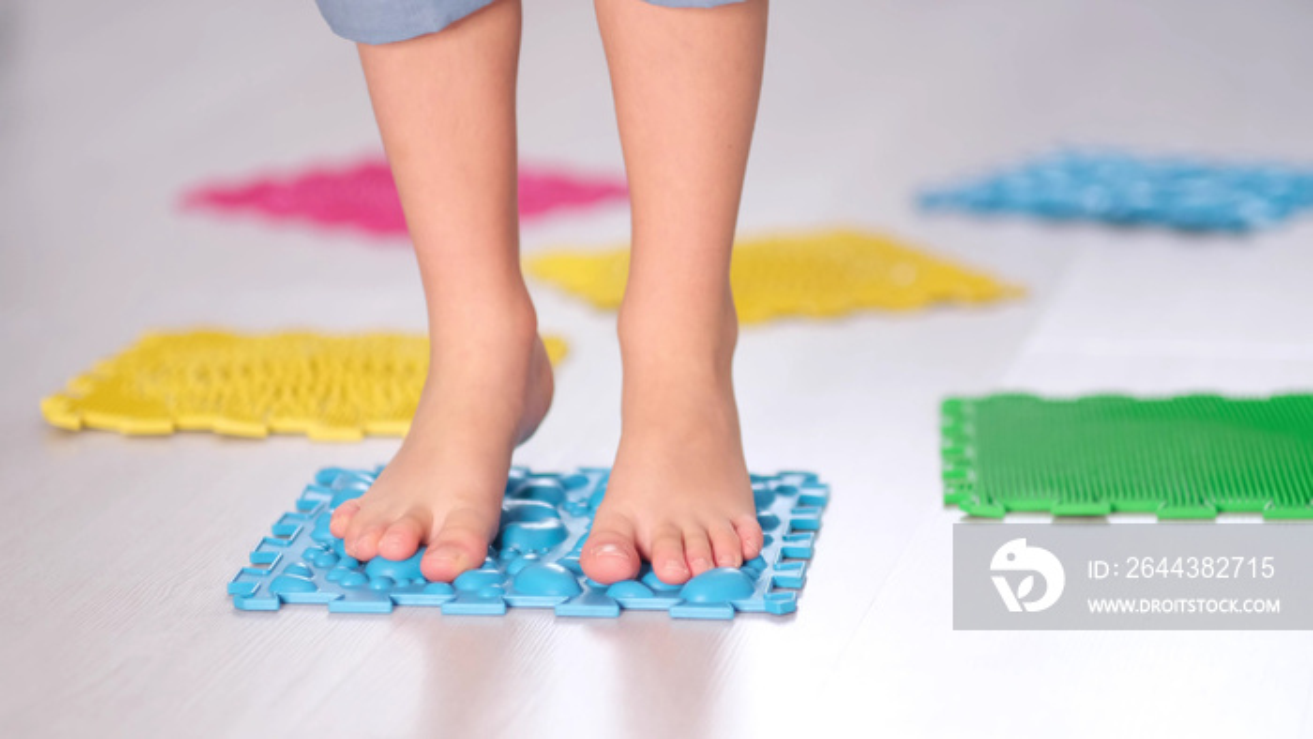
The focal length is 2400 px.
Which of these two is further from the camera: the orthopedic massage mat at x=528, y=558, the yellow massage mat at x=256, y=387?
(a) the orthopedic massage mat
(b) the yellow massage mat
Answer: (b)
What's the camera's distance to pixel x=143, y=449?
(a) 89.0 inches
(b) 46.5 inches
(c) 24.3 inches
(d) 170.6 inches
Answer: (b)
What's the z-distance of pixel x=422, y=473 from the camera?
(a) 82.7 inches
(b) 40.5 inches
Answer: (b)
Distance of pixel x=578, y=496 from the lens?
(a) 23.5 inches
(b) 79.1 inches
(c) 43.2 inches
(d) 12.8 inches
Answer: (c)
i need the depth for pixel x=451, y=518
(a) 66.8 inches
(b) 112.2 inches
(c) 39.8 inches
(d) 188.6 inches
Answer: (c)
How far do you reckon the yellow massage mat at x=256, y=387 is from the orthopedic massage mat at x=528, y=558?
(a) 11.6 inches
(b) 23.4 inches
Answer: (a)
